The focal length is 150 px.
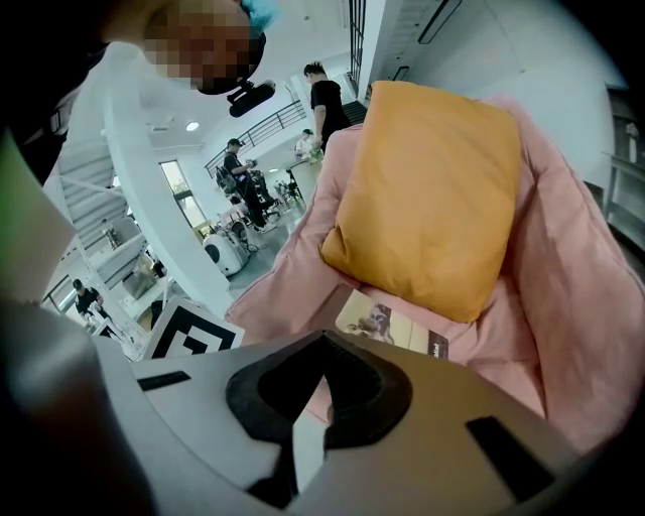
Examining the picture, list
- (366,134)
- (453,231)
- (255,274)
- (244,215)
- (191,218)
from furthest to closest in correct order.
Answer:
(191,218), (244,215), (255,274), (366,134), (453,231)

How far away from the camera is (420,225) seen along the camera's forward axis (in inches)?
8.74

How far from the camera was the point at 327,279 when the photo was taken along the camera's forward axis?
29.8 cm

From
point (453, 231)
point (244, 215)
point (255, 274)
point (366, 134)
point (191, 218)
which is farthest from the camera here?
point (191, 218)

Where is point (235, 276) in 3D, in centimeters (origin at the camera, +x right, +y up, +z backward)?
(-79.8, -18.0, -123.6)

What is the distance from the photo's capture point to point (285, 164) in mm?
5271

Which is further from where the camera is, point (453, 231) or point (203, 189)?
point (203, 189)

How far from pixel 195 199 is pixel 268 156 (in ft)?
11.87

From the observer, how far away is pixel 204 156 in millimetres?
4819

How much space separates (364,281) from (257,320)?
0.693ft

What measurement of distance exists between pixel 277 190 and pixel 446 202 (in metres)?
5.12

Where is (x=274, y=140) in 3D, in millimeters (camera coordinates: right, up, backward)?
(-1884, 4356, -4743)

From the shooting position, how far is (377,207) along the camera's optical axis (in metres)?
0.24

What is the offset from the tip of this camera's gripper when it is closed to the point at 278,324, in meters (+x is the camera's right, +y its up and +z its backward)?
(-0.064, -0.051, -0.112)

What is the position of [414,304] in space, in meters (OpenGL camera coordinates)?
(0.191, -0.103, -0.288)

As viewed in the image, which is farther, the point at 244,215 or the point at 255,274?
the point at 244,215

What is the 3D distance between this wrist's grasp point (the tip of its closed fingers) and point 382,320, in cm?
18.1

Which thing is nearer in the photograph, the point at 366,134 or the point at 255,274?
the point at 366,134

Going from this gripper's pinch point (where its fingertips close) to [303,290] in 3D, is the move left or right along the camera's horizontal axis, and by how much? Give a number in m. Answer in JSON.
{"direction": "left", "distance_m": 0.030}

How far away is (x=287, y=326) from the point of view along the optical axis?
221 mm

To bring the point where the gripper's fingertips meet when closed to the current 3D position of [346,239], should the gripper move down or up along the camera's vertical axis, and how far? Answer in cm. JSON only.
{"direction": "up", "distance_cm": 8.5}

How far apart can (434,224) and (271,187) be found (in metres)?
5.05

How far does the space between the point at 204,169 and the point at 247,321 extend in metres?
8.02

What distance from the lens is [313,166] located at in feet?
6.88

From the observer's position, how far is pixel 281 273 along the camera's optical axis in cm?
26.8

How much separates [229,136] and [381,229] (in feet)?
24.39

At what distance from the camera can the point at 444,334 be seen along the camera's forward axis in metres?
0.24
